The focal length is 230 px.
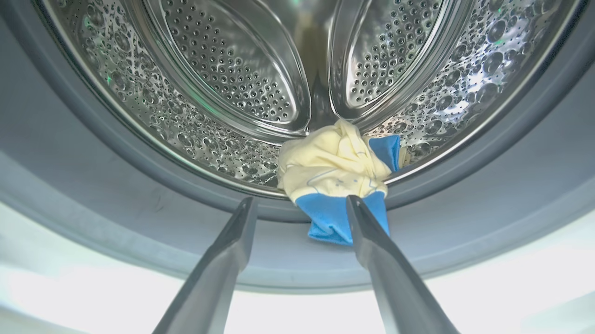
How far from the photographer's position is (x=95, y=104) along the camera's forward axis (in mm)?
137

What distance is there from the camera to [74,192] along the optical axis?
9.8 cm

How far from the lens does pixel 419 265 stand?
0.140 meters

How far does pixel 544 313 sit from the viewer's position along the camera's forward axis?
0.154m

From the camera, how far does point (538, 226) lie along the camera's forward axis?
11.4 centimetres

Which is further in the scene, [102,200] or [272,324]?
[272,324]

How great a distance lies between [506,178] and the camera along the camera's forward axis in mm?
133

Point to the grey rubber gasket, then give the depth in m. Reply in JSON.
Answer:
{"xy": [464, 200], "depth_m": 0.145}

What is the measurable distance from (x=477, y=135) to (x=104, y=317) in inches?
11.34

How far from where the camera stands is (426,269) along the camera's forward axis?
0.140 m

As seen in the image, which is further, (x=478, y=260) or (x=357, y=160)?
(x=357, y=160)

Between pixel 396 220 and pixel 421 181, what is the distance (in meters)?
0.039

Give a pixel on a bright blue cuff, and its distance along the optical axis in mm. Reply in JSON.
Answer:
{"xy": [330, 212], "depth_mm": 162}

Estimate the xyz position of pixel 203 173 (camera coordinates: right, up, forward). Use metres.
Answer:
(-0.079, 0.003, 0.189)

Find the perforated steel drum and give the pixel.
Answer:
(223,69)

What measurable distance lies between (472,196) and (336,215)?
8.8cm

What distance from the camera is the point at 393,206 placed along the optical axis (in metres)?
0.177

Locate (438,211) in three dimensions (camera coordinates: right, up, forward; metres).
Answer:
(0.095, -0.023, 0.152)

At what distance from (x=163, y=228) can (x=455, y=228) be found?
6.78 inches

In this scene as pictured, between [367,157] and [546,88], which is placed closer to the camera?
[546,88]
